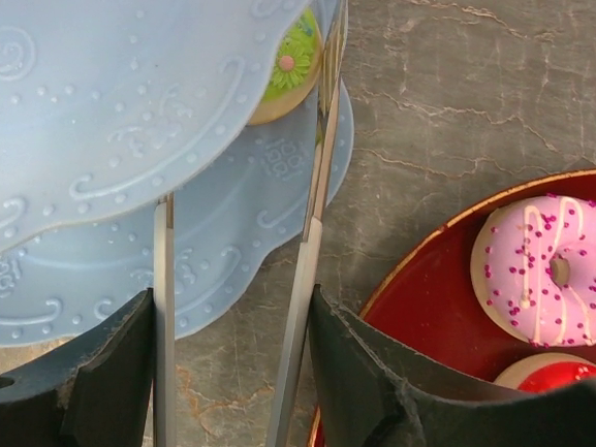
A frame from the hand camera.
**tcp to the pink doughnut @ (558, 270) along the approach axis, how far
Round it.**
0.03 meters.

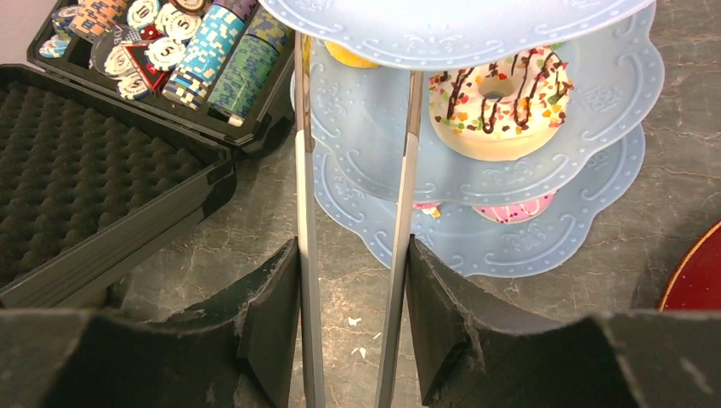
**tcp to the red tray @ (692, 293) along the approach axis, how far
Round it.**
0.03 meters.

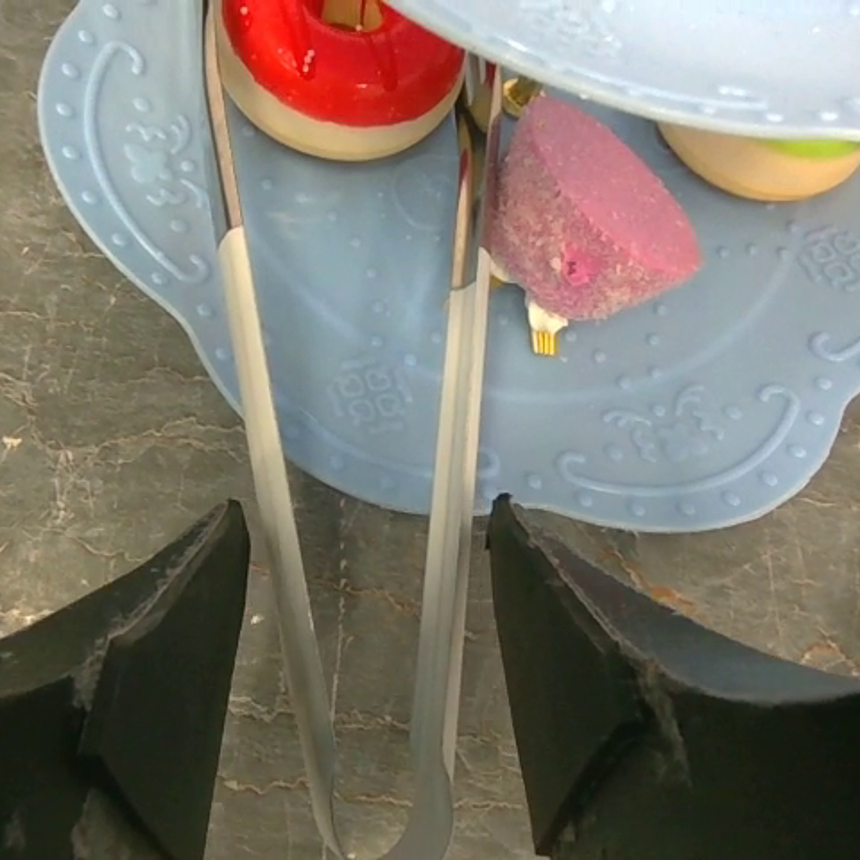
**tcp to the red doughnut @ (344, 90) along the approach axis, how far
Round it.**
0.10 meters.

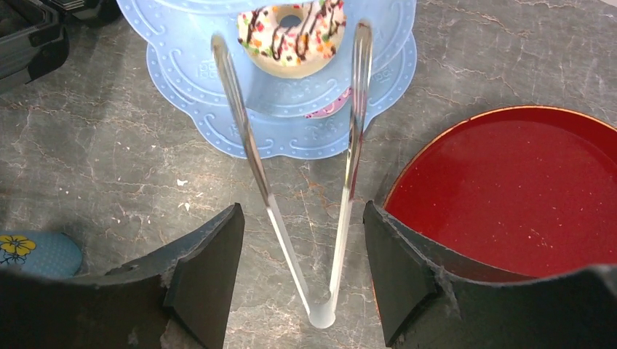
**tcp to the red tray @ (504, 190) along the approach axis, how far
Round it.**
0.11 meters.

